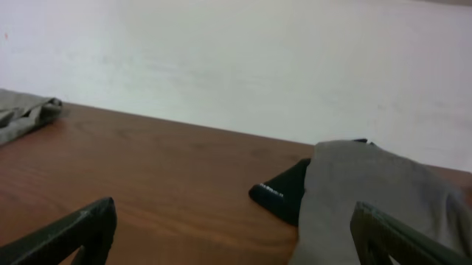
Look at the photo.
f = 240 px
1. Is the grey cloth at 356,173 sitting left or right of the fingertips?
right
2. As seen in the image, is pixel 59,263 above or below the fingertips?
below
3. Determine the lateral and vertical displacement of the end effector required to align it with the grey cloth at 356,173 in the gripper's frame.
right by 22.7 cm, then down by 18.4 cm
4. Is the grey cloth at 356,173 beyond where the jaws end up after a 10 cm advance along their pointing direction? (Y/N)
Y
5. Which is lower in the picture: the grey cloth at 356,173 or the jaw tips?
the jaw tips
